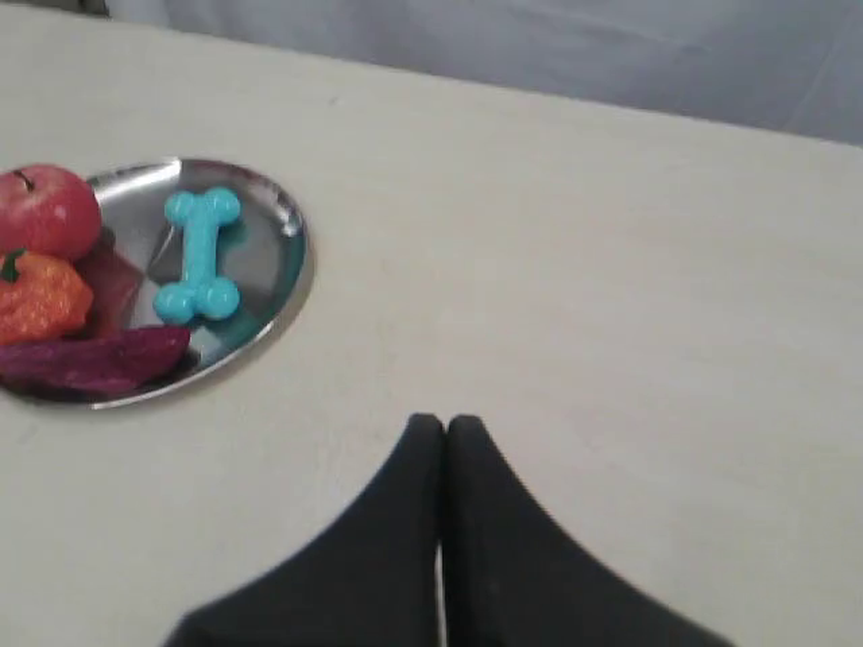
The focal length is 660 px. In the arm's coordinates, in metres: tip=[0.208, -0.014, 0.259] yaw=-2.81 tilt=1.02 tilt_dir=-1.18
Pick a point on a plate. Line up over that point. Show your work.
Plate: pixel (264, 255)
Spot straight below the gripper: below the image
Offset right in the image ≈ -0.154 m
Offset up in the image ≈ 0.307 m
Image right, in the arm's axes = (cos(yaw), sin(yaw)) = (cos(-2.81), sin(-2.81)) = (-0.946, -0.326)
Image up, in the arm's axes = (-sin(yaw), cos(yaw)) = (0.326, -0.946)
Move = offset right * image right + offset up * image up = -0.154 * (-0.946, -0.326) + 0.307 * (0.326, -0.946) = (0.246, -0.240) m
Target = tip + move = (0.208, -0.014) + (0.246, -0.240) = (0.454, -0.254) m
Length of the move = sqrt(0.246^2 + (-0.240)^2) = 0.344 m
Lined up before moving (within 0.02 m)? 0.344 >= 0.02, so no
